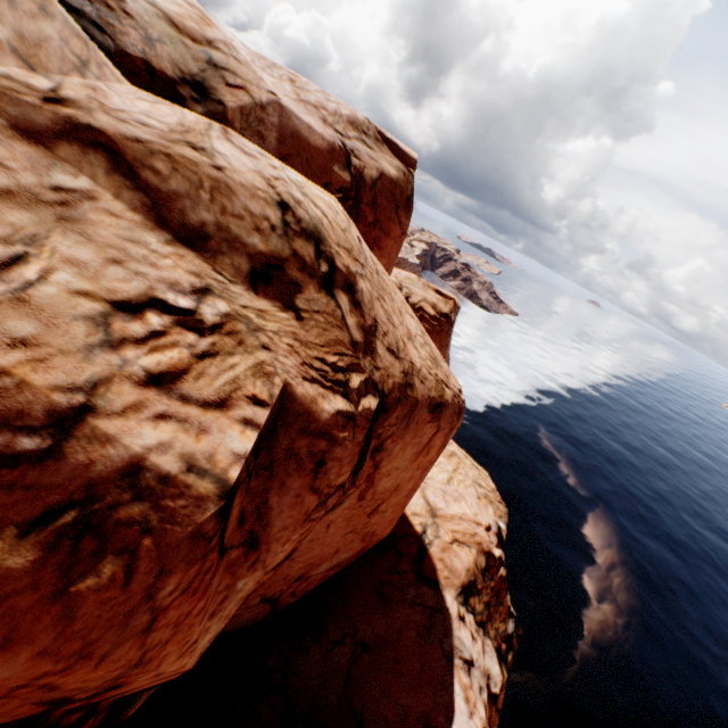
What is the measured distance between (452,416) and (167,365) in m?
10.5

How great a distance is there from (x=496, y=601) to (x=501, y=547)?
2236 mm

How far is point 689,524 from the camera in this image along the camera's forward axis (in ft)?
201

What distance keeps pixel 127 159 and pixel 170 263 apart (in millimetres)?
1539

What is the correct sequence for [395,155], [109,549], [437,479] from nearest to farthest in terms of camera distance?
[109,549] → [395,155] → [437,479]

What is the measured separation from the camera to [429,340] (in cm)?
1319

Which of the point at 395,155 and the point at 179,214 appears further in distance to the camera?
the point at 395,155

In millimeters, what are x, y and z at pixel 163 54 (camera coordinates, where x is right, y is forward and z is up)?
(-4236, 7680, 6540)

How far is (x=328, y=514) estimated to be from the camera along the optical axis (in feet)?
31.5

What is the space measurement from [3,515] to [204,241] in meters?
4.03

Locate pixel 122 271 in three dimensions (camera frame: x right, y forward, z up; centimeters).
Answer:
(-288, 434, 111)

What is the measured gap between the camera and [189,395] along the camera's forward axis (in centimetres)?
416

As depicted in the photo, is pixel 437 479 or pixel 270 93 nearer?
pixel 270 93

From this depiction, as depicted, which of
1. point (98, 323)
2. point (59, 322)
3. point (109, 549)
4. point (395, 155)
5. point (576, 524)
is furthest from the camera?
point (576, 524)

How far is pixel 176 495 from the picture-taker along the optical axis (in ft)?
12.1

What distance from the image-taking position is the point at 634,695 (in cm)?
3145

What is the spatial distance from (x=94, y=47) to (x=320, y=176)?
6608 mm

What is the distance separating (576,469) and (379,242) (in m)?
61.2

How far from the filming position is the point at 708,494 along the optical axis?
75625 millimetres

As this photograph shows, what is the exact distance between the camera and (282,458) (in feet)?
17.9

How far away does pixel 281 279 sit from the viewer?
632 centimetres

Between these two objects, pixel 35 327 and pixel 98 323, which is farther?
pixel 98 323

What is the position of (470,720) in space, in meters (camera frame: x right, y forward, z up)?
(3.51, 12.02, -11.77)
